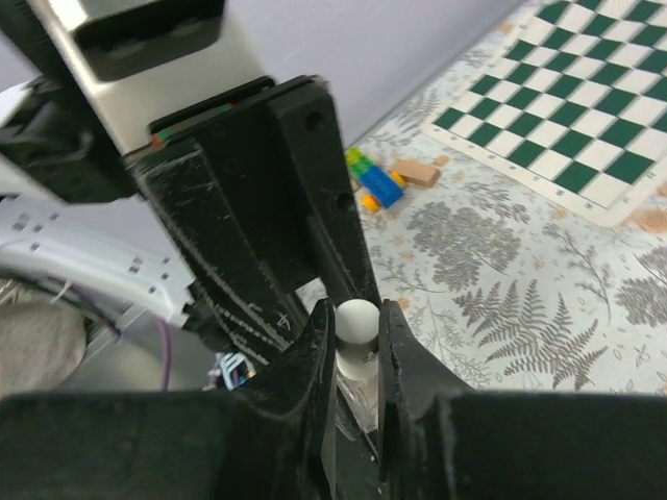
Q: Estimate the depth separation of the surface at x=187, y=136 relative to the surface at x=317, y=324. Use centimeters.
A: 3.7 cm.
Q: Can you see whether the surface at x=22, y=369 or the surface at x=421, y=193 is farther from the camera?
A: The surface at x=22, y=369.
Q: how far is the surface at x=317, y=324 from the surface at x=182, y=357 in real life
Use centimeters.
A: 61.5 cm.
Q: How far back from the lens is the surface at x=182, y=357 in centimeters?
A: 67.3 cm.
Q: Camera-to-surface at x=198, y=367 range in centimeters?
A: 64.6 cm.
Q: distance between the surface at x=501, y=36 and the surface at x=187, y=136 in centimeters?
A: 68.9 cm.
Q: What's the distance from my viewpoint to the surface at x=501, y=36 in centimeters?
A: 69.0 cm.
